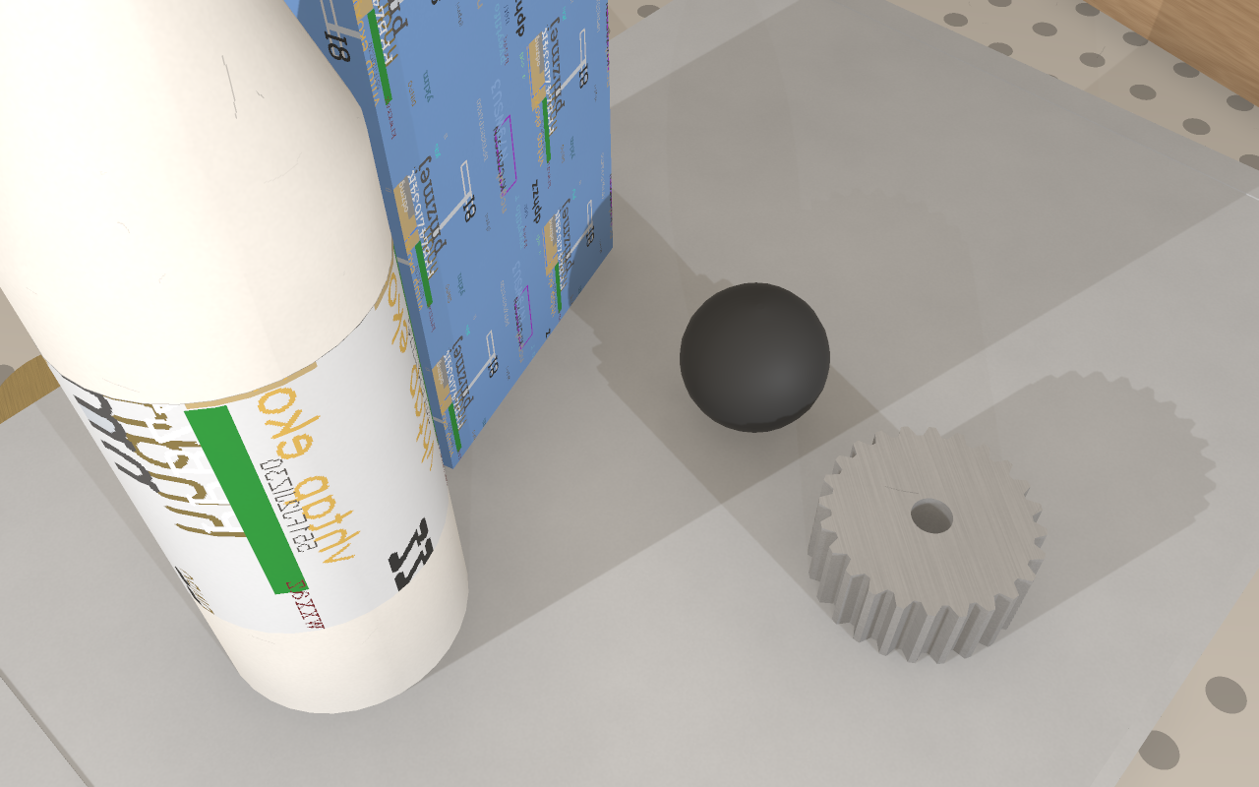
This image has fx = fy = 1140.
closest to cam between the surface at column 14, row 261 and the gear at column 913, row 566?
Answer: The surface at column 14, row 261.
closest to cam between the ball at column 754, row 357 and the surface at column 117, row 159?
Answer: The surface at column 117, row 159.
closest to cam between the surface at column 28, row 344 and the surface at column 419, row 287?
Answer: The surface at column 419, row 287.
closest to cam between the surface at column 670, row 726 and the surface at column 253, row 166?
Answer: The surface at column 253, row 166.
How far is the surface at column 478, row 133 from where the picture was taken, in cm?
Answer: 25.3 cm.
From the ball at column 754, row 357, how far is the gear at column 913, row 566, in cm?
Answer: 6.4 cm.
